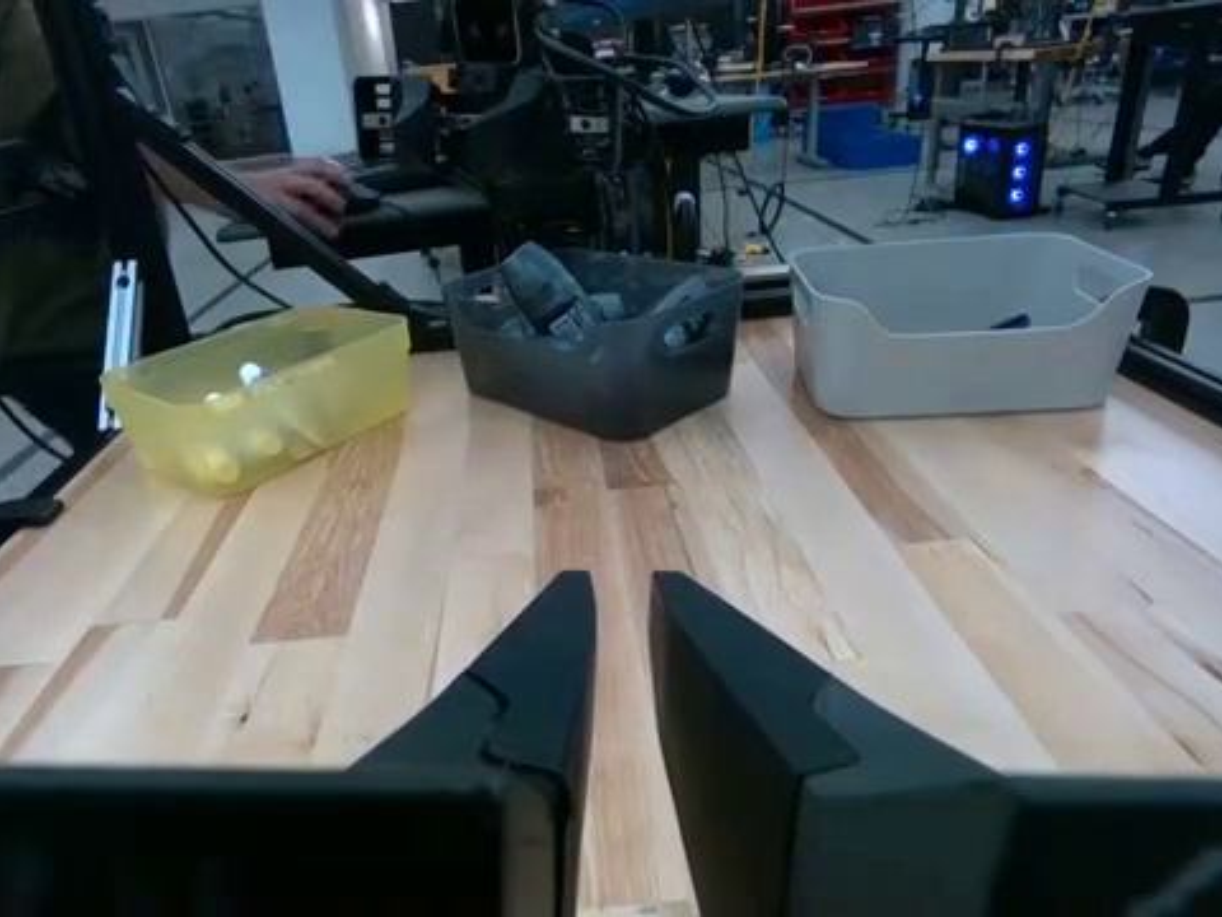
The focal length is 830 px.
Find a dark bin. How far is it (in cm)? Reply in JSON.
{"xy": [619, 383], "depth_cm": 51.4}
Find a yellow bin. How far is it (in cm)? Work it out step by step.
Pixel: (273, 390)
Edge pixels: (134, 445), (408, 350)
Apparent span = √((408 − 134)² + (445 − 350)²) = 290 px
Actual span ≈ 19.4 cm
Depth = focal length × actual span ÷ apparent span = 830 × 19.4 ÷ 290 = 55.5 cm
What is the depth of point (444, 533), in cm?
45.6
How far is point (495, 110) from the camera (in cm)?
50.2
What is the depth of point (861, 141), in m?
5.418
